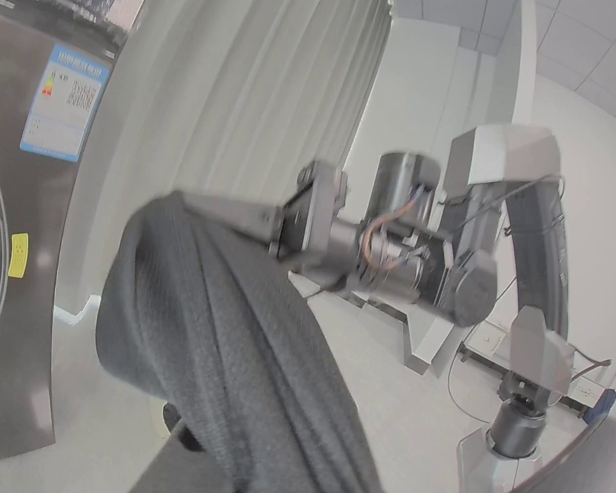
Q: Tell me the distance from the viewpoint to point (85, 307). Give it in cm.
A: 68.8 cm.
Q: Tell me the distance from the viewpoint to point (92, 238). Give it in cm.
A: 59.2 cm.
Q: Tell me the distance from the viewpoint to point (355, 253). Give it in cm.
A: 18.8 cm.
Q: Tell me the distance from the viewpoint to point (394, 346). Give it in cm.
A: 182.6 cm.
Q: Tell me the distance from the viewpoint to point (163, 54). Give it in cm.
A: 52.9 cm.
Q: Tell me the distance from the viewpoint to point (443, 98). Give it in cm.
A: 211.4 cm.
